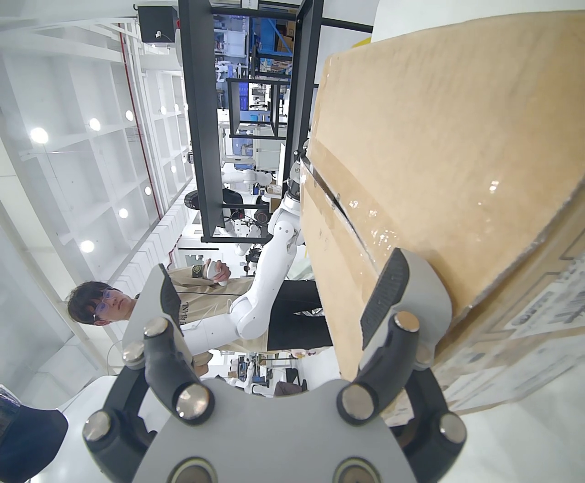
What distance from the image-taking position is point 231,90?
1344 millimetres

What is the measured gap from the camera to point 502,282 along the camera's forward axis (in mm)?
68

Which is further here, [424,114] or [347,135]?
[347,135]

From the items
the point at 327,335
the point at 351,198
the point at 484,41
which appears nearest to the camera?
the point at 484,41

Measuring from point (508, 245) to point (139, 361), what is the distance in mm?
124

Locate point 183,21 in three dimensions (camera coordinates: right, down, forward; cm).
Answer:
(-26.2, -55.9, 50.2)

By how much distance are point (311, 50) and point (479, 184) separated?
71.0 cm

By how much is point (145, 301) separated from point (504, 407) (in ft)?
1.07

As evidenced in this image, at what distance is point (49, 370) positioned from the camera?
3084 mm

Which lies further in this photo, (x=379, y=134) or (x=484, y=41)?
(x=379, y=134)

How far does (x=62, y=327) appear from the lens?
136.13 inches

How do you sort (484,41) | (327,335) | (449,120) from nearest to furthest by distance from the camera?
(484,41) < (449,120) < (327,335)

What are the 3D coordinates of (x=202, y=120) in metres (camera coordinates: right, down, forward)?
(-0.266, -0.383, 0.670)

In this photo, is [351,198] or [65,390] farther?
[65,390]

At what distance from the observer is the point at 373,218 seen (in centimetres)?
14.9

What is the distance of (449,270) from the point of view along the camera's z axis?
87 mm

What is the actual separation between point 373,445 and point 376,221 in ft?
0.40

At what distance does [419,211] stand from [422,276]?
0.127ft

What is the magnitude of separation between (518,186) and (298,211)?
49.0 centimetres

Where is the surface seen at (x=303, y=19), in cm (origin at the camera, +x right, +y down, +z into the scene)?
(5.5, -76.9, 69.6)

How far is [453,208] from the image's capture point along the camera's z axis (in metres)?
0.09

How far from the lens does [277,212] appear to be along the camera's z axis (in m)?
0.58

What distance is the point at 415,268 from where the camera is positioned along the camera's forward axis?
0.09 meters
